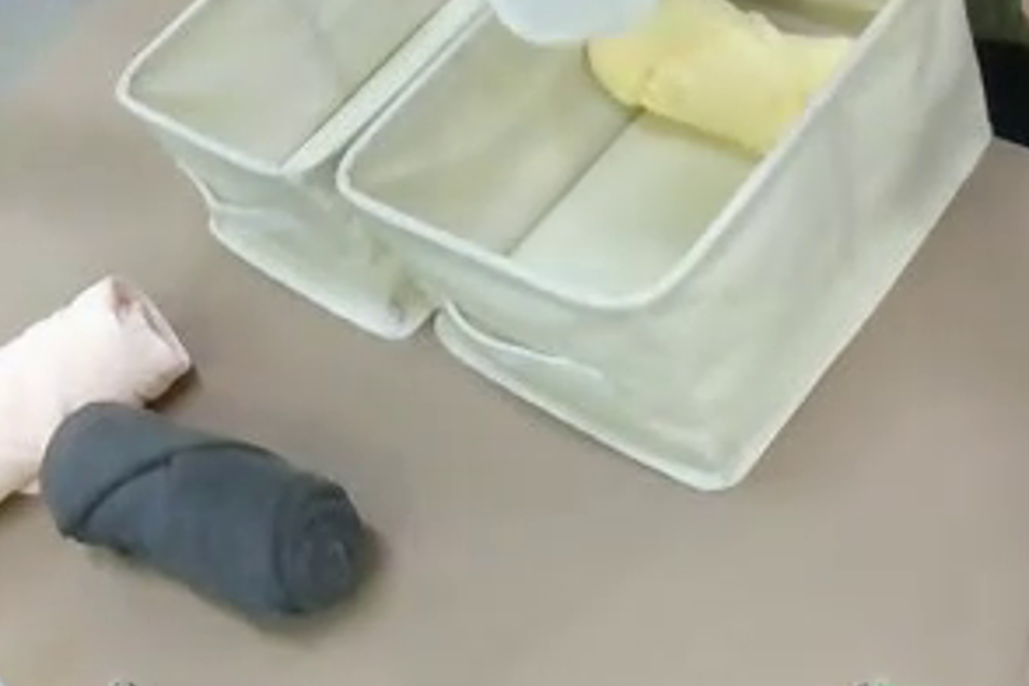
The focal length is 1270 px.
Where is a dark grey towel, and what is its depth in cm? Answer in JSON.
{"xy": [201, 505], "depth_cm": 62.8}
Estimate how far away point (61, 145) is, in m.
1.032
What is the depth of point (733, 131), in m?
0.703
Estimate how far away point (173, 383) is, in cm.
80.2
